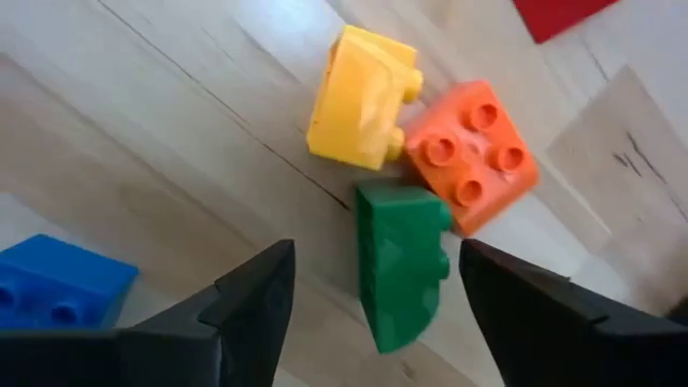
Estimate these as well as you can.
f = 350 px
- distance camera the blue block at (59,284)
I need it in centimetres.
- 9.5cm
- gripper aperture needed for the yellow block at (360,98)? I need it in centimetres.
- 2.1cm
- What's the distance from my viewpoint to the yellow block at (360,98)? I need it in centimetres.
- 8.7cm
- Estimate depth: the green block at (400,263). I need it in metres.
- 0.099m
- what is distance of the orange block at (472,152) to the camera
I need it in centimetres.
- 10.6cm
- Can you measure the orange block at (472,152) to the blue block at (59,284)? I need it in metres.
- 0.124m
